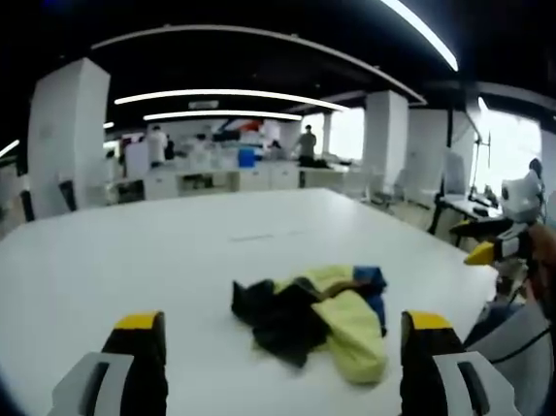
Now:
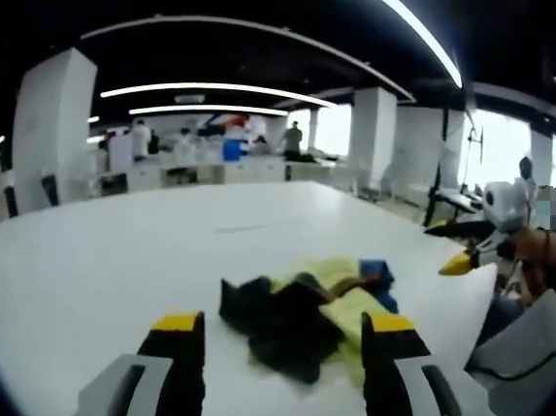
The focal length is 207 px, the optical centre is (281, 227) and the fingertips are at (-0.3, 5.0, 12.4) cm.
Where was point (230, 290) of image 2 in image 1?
[240, 290]
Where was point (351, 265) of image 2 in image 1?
[346, 270]
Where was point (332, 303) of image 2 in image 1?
[323, 302]
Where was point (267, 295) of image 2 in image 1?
[270, 295]
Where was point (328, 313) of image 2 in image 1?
[319, 310]
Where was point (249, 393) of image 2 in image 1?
[250, 375]
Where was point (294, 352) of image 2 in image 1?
[289, 341]
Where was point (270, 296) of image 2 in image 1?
[273, 296]
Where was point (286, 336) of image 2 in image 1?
[283, 327]
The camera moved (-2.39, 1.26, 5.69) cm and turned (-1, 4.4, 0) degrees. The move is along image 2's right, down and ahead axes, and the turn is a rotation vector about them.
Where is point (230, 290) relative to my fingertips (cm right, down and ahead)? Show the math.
In image 1: (240, 290)
Lens distortion: small
Without the rotation = (240, 290) rotated by (1, -4.4, 0) degrees = (223, 287)
Disparity in x = 223 - 230 = -7 px, too small to triangulate
Estimated depth ≈ 25.8 cm
Right of the camera ≈ -6.7 cm
Down from the camera ≈ 8.3 cm
From the fingertips = (right, down, depth) - fingertips = (-6.7, 8.3, 25.8) - (-0.3, 5.0, 12.4) = (-6.4, 3.3, 13.4) cm
Is that point where the fingertips would close? no
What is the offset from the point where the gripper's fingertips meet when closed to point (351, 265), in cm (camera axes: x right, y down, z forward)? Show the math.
In image 1: (346, 270)
Lens distortion: small
Without the rotation = (346, 270) rotated by (1, -4.4, 0) degrees = (329, 265)
Disparity in x = 329 - 351 = -22 px
Pixels from centre = 329 - 281 = 48 px
Depth = (focal length * move right - pixels from centre * move ahead) / disparity = (207 * (-2.39) - 48 * 5.69) / (-22) = (-494.73 - 273.12) / (-22) = -767.85 / (-22) = 34.9 cm
Right of the camera ≈ 12.6 cm
Down from the camera ≈ 6.7 cm
From the fingertips = (right, down, depth) - fingertips = (12.6, 6.7, 34.9) - (-0.3, 5.0, 12.4) = (12.9, 1.7, 22.5) cm
Is that point where the fingertips would close? no
